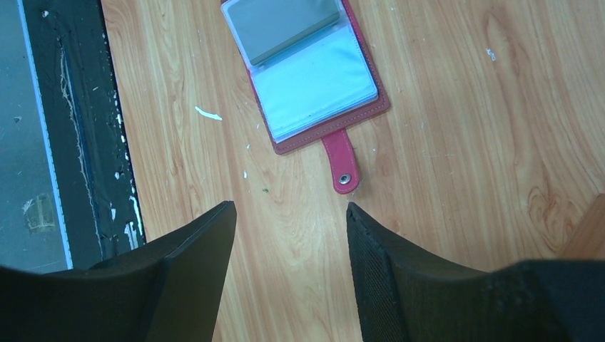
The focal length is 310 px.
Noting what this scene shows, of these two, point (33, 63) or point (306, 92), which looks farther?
point (33, 63)

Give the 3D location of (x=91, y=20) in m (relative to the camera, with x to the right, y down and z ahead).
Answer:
(-0.239, -0.171, 0.349)

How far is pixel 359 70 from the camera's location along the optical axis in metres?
0.239

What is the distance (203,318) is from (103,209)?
31.7 cm

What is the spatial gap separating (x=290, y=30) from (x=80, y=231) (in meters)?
0.335

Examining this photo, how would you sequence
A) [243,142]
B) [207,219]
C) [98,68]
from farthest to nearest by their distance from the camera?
1. [98,68]
2. [243,142]
3. [207,219]

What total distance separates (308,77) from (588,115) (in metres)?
0.194

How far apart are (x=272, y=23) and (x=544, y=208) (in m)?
0.248

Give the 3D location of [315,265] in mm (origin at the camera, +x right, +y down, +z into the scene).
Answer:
(14, 84, 268)

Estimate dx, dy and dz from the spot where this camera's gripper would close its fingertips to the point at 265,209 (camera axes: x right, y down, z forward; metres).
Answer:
(-0.026, 0.017, 0.133)

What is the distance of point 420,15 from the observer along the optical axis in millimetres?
232

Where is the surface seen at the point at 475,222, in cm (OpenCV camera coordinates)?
(12.9, 3.9, 22.4)

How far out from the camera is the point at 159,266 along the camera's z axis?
0.073 meters

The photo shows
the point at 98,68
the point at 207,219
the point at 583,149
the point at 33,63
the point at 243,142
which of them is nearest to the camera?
the point at 207,219

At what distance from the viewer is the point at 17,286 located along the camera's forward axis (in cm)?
4.0

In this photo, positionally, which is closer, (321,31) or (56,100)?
(321,31)

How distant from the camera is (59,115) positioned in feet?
1.207

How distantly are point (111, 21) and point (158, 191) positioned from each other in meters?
0.199

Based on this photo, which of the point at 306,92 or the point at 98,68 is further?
the point at 98,68

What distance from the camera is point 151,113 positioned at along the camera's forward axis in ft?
1.064

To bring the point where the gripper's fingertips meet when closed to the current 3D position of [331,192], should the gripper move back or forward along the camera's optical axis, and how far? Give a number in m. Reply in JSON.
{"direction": "forward", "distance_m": 0.112}

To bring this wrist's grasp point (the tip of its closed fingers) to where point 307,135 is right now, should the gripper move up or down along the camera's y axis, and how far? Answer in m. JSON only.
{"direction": "up", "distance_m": 0.048}

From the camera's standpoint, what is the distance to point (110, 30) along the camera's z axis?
340 millimetres

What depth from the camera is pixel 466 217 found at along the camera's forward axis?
0.740 ft

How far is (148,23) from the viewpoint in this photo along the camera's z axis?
32.2 cm

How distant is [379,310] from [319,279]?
193mm

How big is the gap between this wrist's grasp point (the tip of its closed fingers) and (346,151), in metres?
0.115
